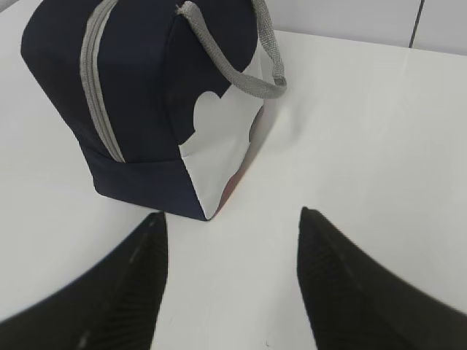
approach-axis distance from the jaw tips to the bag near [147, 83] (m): 0.158
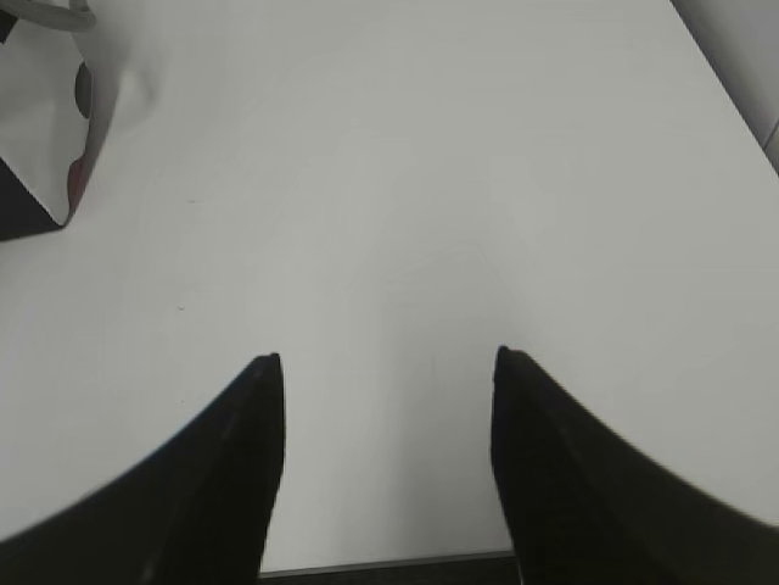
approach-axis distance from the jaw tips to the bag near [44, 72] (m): 0.364
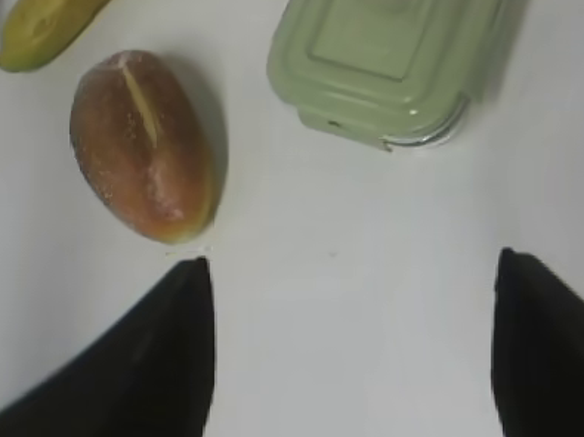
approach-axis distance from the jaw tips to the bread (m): 0.241
